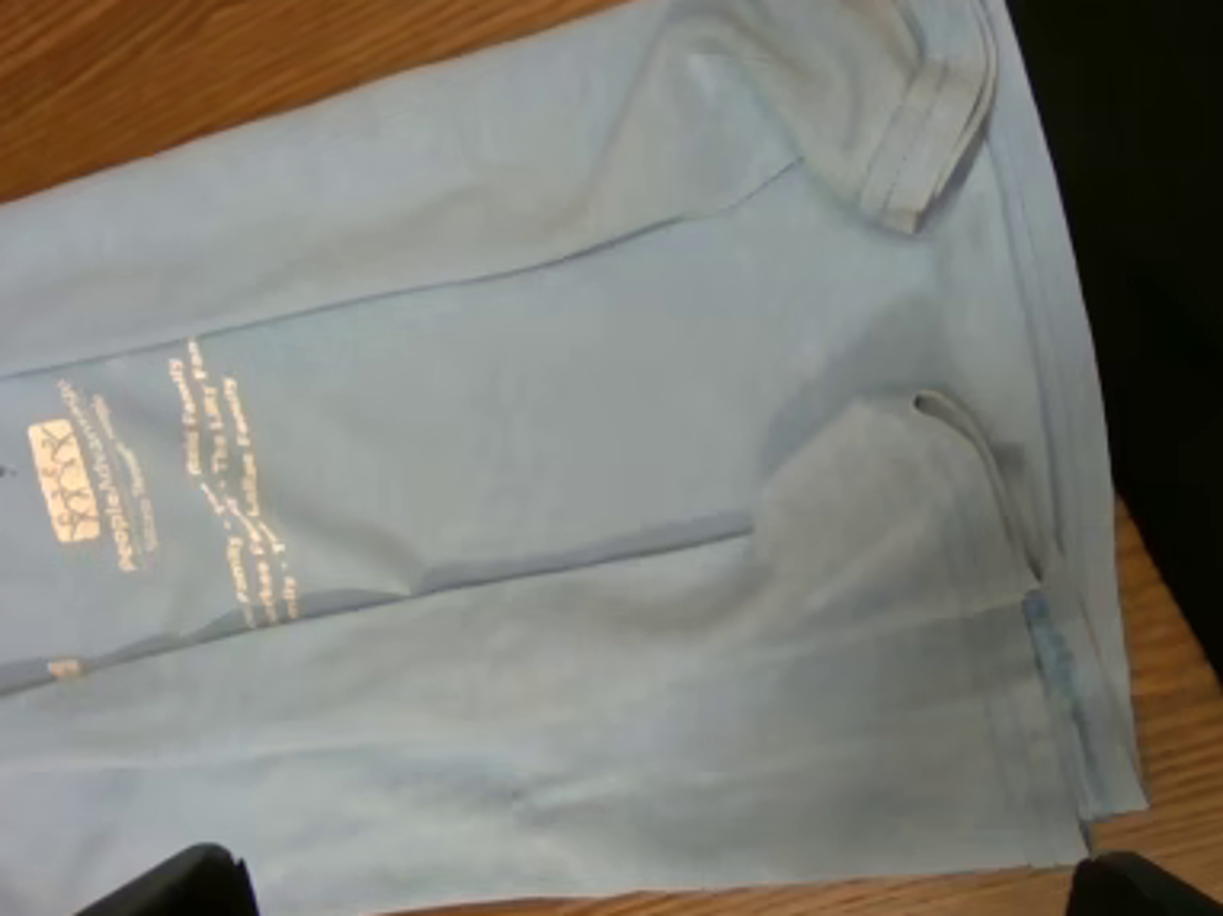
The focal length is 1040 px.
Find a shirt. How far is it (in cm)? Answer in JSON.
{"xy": [443, 594], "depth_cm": 32.0}
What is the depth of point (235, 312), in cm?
32.2
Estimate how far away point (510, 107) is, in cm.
29.2
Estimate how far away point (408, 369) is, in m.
0.312
